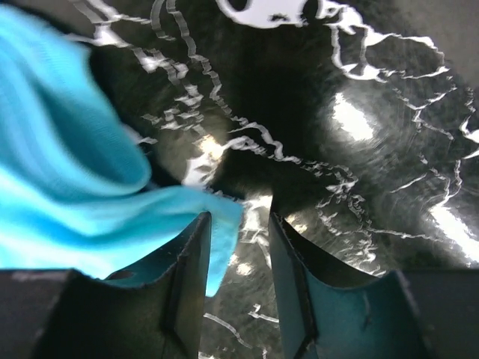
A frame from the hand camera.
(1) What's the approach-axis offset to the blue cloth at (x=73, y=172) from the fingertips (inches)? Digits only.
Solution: 0.3
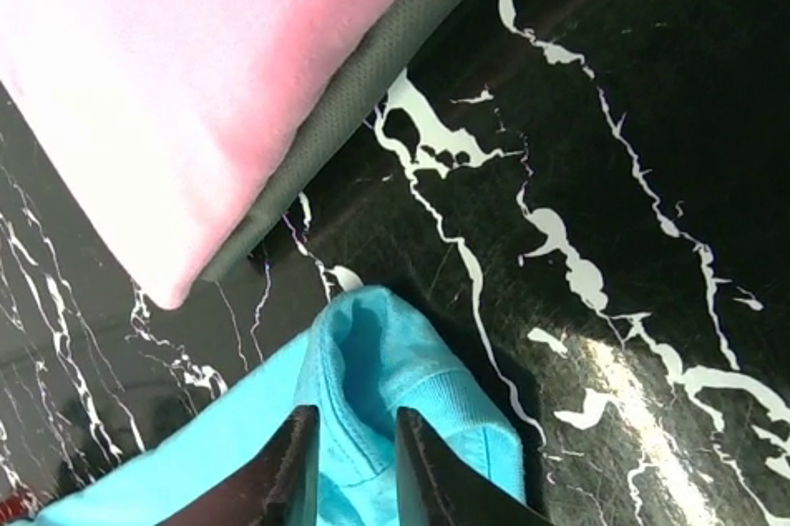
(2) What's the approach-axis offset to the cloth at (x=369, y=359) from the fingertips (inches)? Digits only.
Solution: 1.3
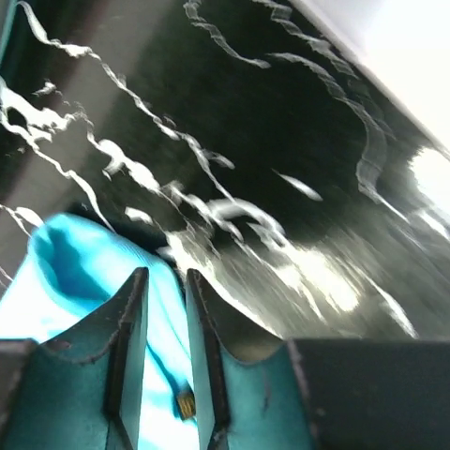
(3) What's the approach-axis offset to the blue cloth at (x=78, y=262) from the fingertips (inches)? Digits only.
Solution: 0.9
